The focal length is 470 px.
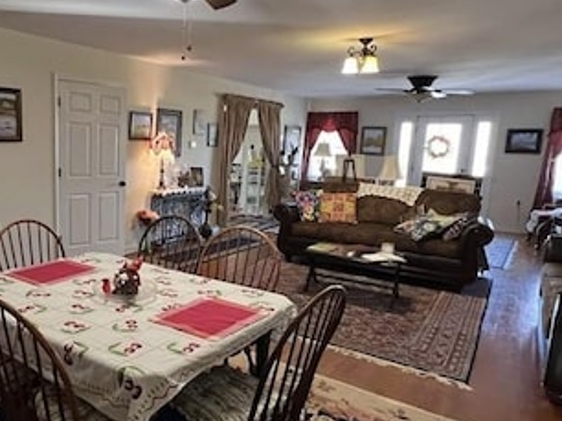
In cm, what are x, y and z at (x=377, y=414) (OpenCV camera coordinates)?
(48, 112, 274)

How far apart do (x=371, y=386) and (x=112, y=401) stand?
6.55 ft

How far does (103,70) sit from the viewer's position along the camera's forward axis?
5041 millimetres

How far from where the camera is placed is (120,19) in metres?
3.72

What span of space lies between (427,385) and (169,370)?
85.8 inches

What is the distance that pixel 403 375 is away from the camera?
3247mm

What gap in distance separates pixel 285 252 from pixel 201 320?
4.20m

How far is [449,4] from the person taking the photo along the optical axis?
148 inches

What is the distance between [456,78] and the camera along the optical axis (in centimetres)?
753

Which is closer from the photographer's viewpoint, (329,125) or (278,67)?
(278,67)

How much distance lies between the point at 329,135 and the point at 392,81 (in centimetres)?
277

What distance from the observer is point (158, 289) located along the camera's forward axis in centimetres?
216

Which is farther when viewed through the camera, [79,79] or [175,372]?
[79,79]

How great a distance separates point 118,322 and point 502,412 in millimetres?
2289

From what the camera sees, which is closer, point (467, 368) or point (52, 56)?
point (467, 368)

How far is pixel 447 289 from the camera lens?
5.33 m

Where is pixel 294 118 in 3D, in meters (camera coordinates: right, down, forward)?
(0.13, -1.95, 10.42)

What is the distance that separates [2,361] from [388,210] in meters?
5.26

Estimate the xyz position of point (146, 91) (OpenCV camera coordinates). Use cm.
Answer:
(-178, -154, 581)

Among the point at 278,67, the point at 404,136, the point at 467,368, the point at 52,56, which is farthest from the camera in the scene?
the point at 404,136

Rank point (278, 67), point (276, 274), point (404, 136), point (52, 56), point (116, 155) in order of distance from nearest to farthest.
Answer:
1. point (276, 274)
2. point (52, 56)
3. point (116, 155)
4. point (278, 67)
5. point (404, 136)

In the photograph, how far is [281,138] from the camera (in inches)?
384

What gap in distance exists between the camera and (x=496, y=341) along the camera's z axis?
4.05m
